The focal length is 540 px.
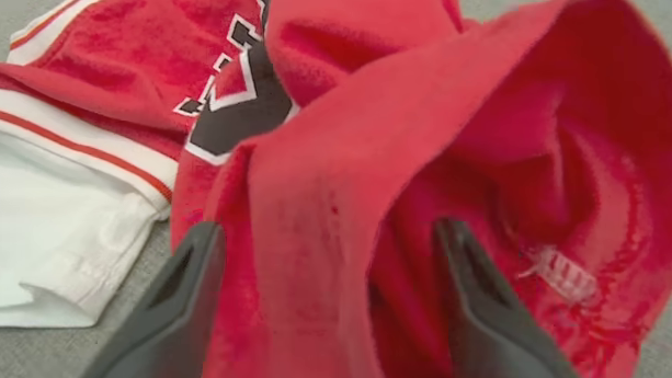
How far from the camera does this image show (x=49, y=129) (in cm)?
22.0

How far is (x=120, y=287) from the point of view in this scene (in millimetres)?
194

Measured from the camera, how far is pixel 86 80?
228 mm

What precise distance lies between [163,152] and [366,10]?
0.113 m

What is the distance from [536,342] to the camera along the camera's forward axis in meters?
0.080

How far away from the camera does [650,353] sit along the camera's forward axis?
0.529 feet

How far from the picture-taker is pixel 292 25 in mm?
139

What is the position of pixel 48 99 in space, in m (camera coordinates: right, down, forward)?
(-0.126, -0.039, 0.230)

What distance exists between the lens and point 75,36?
236 mm

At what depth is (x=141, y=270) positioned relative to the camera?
0.198m

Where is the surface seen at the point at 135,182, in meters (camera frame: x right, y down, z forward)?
(-0.078, -0.003, 0.205)

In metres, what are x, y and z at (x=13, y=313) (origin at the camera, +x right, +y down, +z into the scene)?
(-0.116, 0.045, 0.187)

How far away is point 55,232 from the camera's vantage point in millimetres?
200
